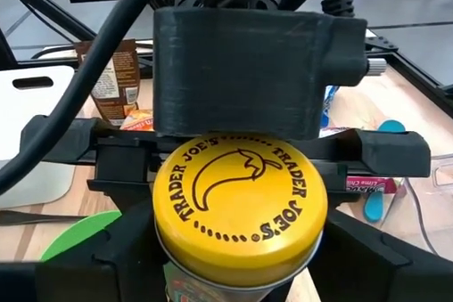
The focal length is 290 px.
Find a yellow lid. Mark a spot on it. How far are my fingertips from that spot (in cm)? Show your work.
Where the fingertips would meet: at (234, 207), depth ≈ 10.9 cm
Yellow lid: at (240, 194), depth ≈ 7.6 cm
Ahead = object depth − fingertip depth = 7.6 − 10.9 = -3.3 cm
Right of the fingertips ≈ -0.2 cm
Down from the fingertips ≈ -0.9 cm
Total distance = √(ahead² + right² + down²) = √((-3.3)² + (-0.2)² + (-0.9)²) = 3.4 cm
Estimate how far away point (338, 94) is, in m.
0.494
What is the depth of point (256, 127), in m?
0.078
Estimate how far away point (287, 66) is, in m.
0.074
